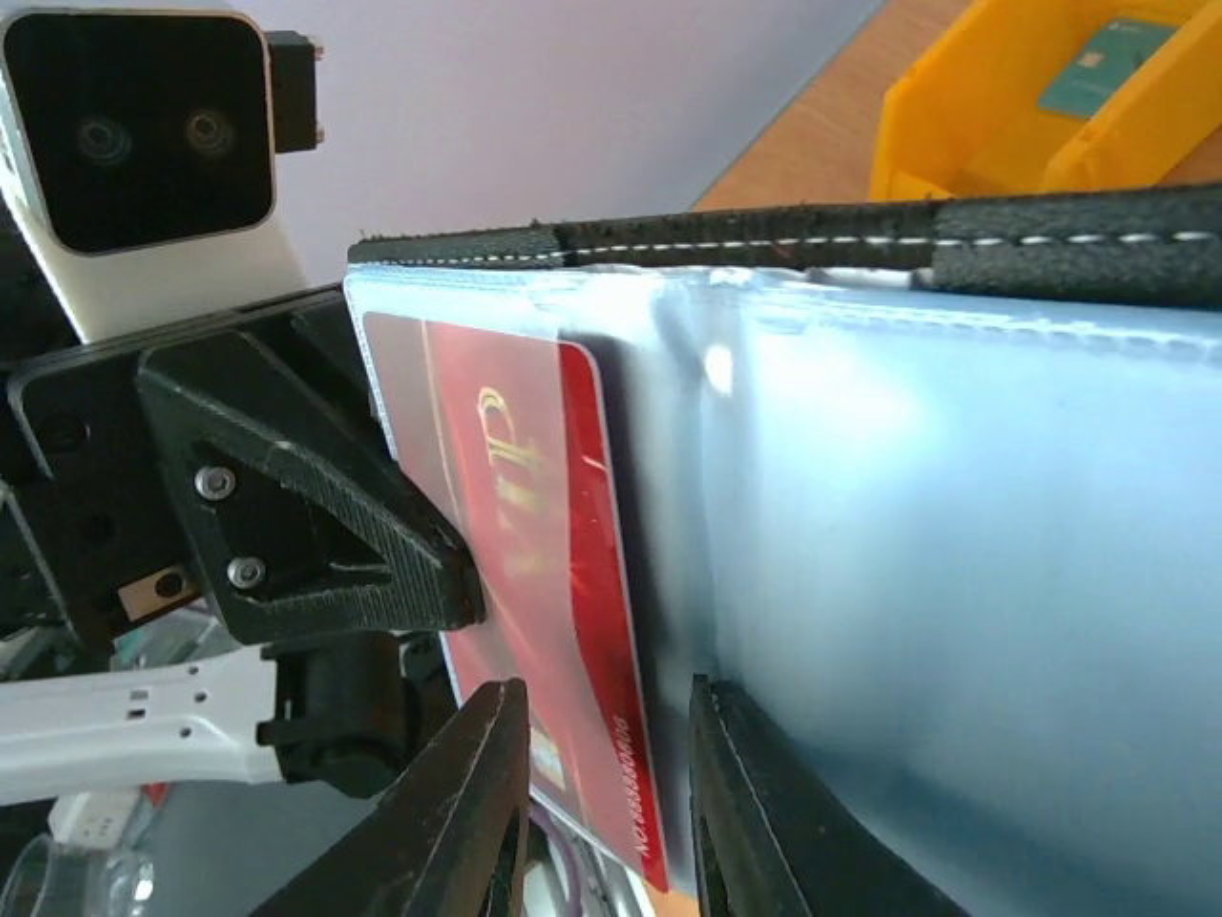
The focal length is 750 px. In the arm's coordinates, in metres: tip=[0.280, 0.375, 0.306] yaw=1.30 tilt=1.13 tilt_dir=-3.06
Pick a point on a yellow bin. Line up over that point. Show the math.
Yellow bin: pixel (965, 128)
Going straight down, the gripper lands at: (613, 720)
Offset right in the picture ≈ 0.066 m
Offset up in the picture ≈ 0.364 m
Picture right, in the arm's axes = (cos(yaw), sin(yaw)) = (cos(1.30), sin(1.30)) = (0.267, 0.964)
Picture up, in the arm's axes = (-sin(yaw), cos(yaw)) = (-0.964, 0.267)
Move = offset right · picture right + offset up · picture up = 0.066 · (0.267, 0.964) + 0.364 · (-0.964, 0.267) = (-0.333, 0.161) m
New position = tip + move = (0.280, 0.375) + (-0.333, 0.161) = (-0.053, 0.536) m
Length of the move = √((-0.333)² + 0.161²) = 0.370 m
Lined up already (within 0.02 m)? 0.370 ≥ 0.02, so no
